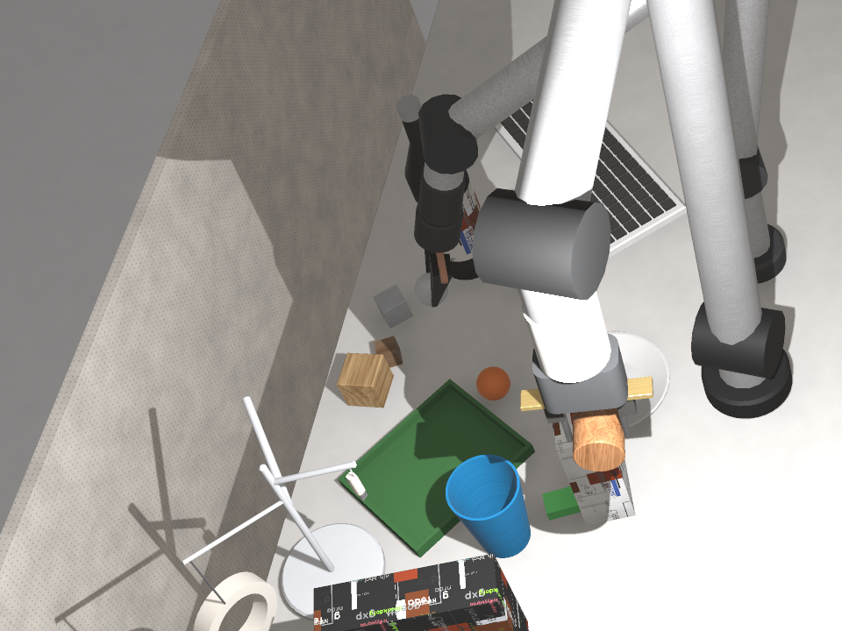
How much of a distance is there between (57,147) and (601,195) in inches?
75.68

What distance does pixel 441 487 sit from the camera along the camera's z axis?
1915 millimetres

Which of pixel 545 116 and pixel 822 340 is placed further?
pixel 822 340

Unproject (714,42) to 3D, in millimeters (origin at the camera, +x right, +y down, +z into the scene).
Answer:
(275, -256, 1470)

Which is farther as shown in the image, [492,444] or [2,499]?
[2,499]

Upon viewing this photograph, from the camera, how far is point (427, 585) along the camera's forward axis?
165.2cm

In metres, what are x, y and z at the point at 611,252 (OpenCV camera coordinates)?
(0.251, -0.082, 2.058)

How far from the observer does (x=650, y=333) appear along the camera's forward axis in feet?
6.47

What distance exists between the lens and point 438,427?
1972 mm

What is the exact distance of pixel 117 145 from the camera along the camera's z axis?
3.62 meters

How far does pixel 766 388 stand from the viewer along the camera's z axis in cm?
183.1

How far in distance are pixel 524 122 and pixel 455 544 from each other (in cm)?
67.5

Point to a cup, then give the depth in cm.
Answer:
(487, 497), 184.1 cm

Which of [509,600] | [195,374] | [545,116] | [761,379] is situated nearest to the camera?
[545,116]

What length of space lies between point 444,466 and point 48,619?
532mm

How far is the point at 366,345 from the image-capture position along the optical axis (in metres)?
2.09

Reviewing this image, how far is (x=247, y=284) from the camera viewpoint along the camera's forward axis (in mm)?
2473

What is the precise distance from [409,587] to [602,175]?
0.72 metres

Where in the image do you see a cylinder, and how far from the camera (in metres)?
(598, 440), 1.428 metres
